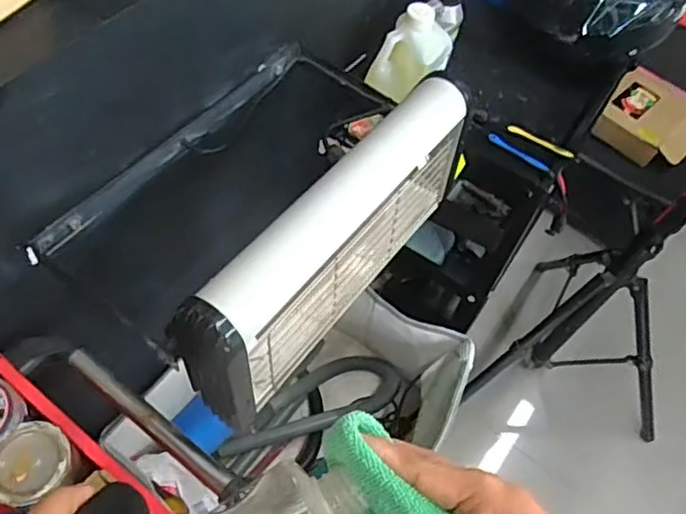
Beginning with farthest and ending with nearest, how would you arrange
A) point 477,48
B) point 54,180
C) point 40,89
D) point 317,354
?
point 317,354 → point 477,48 → point 54,180 → point 40,89

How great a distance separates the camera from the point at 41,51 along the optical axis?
20.09 inches

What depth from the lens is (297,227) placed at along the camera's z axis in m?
0.60

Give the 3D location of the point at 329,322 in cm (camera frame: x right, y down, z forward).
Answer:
(-1.5, 7.0, 65.5)

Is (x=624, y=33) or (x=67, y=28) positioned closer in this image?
(x=67, y=28)

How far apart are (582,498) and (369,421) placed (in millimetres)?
1455

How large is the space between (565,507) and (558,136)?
1.00 metres

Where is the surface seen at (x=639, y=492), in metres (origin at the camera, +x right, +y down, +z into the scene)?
(0.745, 0.593, 1.552)

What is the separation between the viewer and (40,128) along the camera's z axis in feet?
1.76

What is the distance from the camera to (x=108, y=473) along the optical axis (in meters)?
0.58

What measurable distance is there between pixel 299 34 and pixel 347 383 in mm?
827

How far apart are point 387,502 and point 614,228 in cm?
143.4

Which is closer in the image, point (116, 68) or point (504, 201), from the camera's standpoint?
point (116, 68)

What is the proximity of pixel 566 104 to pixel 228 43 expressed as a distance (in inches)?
23.83

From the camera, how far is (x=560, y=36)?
973mm

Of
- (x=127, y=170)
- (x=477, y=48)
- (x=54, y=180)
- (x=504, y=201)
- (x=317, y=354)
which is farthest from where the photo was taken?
(x=317, y=354)

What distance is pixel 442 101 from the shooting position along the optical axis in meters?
0.66

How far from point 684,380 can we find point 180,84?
1.58 m

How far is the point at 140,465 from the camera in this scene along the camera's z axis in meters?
1.01

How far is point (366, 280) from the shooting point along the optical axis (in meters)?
0.70

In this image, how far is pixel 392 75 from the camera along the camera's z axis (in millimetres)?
889

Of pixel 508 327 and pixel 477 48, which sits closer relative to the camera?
pixel 477 48

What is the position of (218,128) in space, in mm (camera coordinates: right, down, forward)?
(-157, -161, 758)
